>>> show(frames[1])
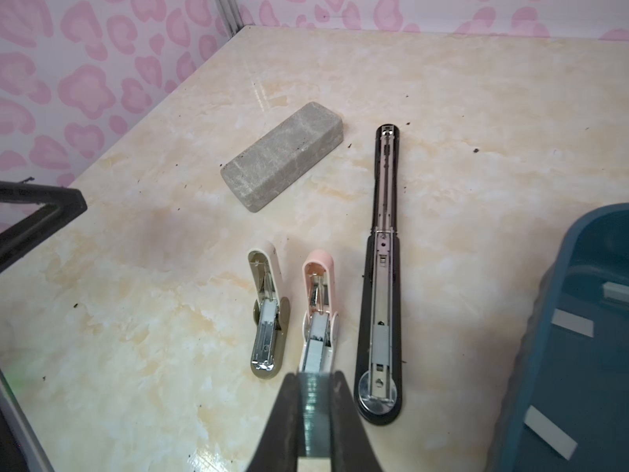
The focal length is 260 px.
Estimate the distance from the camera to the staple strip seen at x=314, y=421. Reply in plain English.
Depth: 0.082m.
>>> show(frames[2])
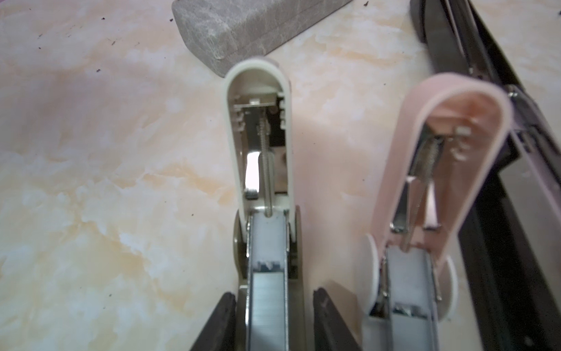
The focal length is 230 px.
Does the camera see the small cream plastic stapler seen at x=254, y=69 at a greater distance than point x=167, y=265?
no
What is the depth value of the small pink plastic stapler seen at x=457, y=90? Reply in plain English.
About 0.058m from the camera.
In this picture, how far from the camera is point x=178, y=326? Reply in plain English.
It's 0.098m away.
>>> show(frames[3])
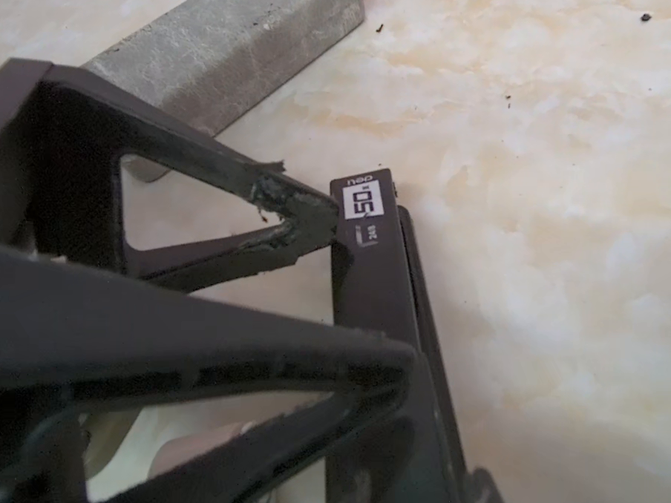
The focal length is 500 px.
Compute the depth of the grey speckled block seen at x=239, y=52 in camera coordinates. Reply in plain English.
0.254m.
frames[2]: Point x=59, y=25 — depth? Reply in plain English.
Approximately 0.238m.
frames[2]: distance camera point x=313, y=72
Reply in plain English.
The depth is 0.174m.
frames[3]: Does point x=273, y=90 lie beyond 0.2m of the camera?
yes
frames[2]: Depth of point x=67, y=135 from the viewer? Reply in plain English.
Close to 0.157m.
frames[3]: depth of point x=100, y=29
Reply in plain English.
Approximately 0.371m.
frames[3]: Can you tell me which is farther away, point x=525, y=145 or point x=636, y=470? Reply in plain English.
Point x=525, y=145 sits farther back.
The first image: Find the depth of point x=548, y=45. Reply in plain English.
About 0.373m from the camera.
